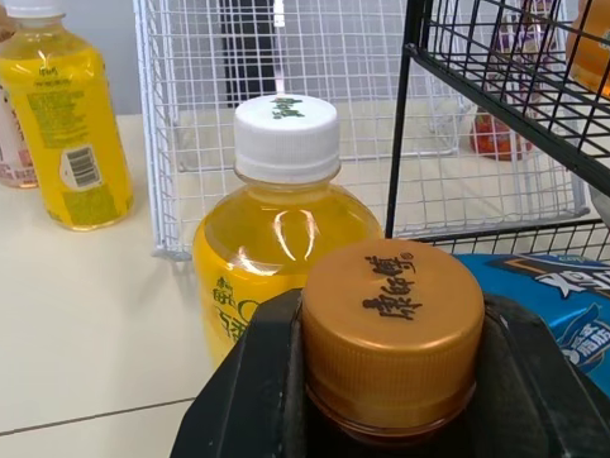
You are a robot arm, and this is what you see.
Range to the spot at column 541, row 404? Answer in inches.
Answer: 2 inches
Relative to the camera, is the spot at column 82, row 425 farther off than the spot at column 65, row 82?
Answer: no
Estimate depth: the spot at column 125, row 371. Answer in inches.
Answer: 10 inches
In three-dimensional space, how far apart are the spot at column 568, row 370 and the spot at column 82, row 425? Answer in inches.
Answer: 9 inches
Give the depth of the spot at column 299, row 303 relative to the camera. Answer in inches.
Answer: 3 inches
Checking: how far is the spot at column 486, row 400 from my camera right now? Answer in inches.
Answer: 3 inches
